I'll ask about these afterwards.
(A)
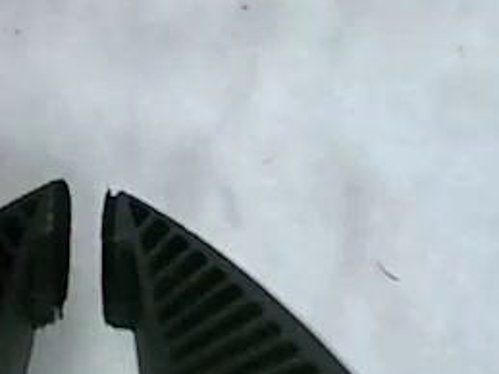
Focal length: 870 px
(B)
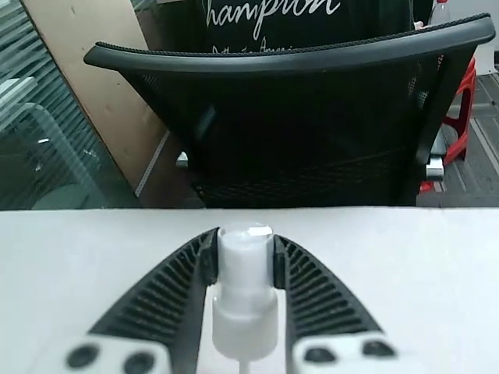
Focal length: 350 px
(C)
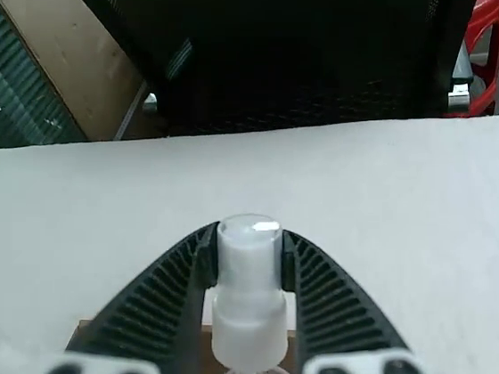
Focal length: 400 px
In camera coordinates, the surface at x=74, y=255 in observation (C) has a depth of 348 millimeters.
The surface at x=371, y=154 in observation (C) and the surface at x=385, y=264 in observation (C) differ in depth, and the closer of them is the surface at x=385, y=264 in observation (C).
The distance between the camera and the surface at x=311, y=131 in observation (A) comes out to 180 millimeters.
